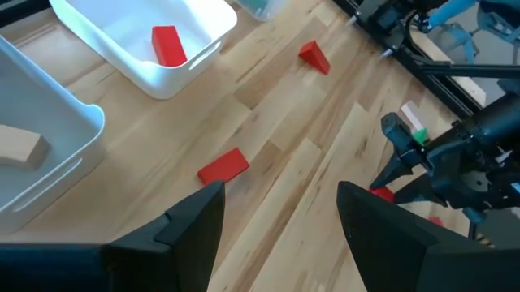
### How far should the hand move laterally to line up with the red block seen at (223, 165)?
Approximately 5.8 centimetres to the left.

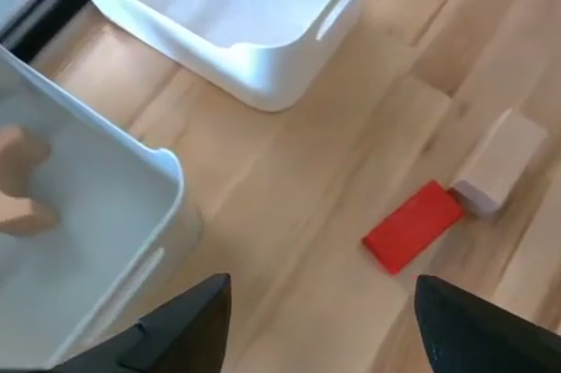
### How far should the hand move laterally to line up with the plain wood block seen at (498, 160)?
Approximately 11.6 centimetres to the right.

